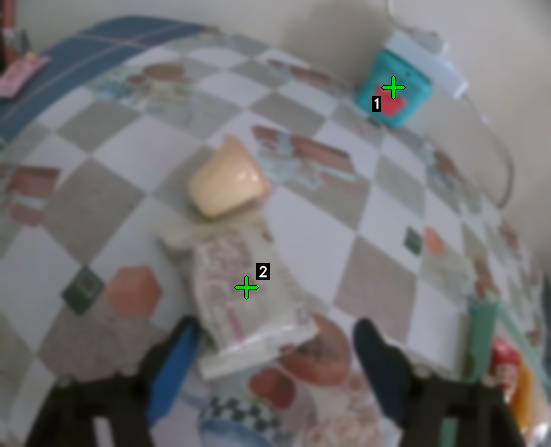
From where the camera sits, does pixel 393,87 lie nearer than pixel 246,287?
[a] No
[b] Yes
a
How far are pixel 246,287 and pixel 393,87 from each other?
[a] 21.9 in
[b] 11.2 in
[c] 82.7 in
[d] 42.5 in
b
